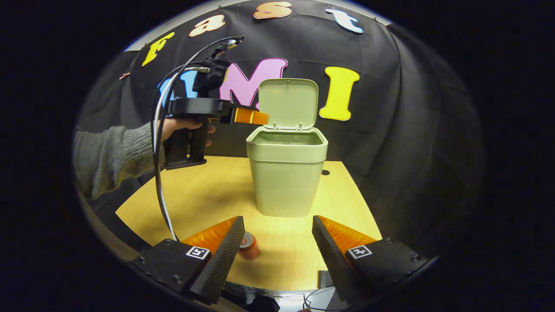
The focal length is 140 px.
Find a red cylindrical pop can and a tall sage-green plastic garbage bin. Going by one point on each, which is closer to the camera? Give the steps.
Red cylindrical pop can: at (249, 250), depth ≈ 23.4 cm
Tall sage-green plastic garbage bin: at (288, 183), depth ≈ 35.1 cm
Compare the depths: 23.4 < 35.1
Answer: red cylindrical pop can
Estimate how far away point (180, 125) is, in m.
0.147
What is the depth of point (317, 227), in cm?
12.5
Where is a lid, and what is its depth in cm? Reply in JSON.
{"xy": [288, 94], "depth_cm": 40.5}
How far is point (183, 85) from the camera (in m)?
0.496
